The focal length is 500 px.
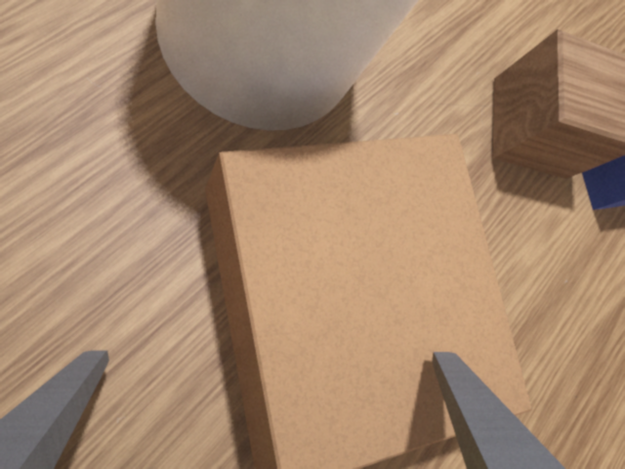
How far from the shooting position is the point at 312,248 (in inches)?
5.95

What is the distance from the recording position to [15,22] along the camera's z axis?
0.175 meters

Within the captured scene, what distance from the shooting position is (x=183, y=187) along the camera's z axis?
0.594 ft

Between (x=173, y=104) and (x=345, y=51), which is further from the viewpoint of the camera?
(x=173, y=104)

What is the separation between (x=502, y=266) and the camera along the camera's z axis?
8.59 inches

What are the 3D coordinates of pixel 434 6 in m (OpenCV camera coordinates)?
(0.058, -0.109, 0.239)

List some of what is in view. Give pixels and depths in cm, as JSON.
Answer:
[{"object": "box", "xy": [355, 296], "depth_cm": 15.2}, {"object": "cube", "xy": [561, 106], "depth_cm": 19.3}]

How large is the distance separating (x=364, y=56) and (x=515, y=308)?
0.415 ft

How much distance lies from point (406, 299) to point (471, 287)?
0.025m

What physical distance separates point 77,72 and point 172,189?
0.174ft

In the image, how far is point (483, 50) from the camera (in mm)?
243

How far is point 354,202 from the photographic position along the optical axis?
6.28 inches

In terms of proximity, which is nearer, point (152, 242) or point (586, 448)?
point (152, 242)

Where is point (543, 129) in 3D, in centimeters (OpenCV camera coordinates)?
(9.2, -4.2, 19.9)

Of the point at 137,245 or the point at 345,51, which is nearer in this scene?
the point at 345,51

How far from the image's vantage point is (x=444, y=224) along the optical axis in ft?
0.553

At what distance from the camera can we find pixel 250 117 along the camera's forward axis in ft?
0.613

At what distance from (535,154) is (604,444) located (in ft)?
0.421
